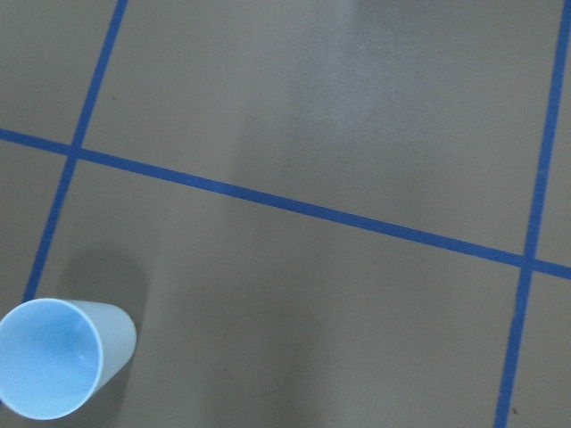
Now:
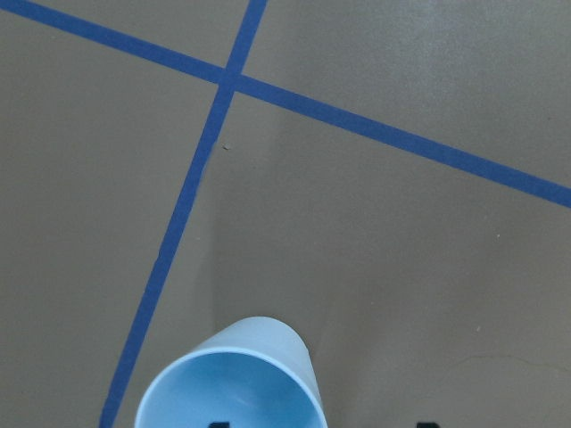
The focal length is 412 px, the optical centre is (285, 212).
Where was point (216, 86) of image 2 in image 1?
[65, 156]
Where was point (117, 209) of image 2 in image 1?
[2, 243]
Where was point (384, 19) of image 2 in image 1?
[168, 106]
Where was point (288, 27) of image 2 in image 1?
[110, 116]
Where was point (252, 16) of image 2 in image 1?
[86, 112]
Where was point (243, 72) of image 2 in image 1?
[82, 146]
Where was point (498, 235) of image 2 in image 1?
[250, 231]
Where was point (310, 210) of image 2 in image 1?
[130, 229]
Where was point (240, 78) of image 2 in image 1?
[81, 150]
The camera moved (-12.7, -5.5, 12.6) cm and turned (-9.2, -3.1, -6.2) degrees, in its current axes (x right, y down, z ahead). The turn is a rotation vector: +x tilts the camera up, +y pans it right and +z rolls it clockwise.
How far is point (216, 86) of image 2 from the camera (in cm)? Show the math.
In image 1: (65, 156)
Lens distortion: small
Corrected for the turn = (65, 156) rotated by (9.2, 3.1, 6.2) degrees = (96, 66)
Shift in x = 96 - 216 = -120 px
Pixels from centre = 96 - 285 = -189 px
Depth = (focal length * move right - pixels from centre * move ahead) / shift = (412 * (-12.7) - (-189) * 12.6) / (-120) = (-5232.4 - (-2381.4)) / (-120) = -2851 / (-120) = 23.8 cm
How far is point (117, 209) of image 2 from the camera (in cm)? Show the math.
In image 1: (2, 243)
Lens distortion: small
Corrected for the turn = (2, 243) rotated by (9.2, 3.1, 6.2) degrees = (34, 148)
Shift in x = 34 - 117 = -83 px
Pixels from centre = 34 - 285 = -251 px
Depth = (focal length * move right - pixels from centre * move ahead) / shift = (412 * (-12.7) - (-251) * 12.6) / (-83) = (-5232.4 - (-3162.6)) / (-83) = -2069.8 / (-83) = 24.9 cm
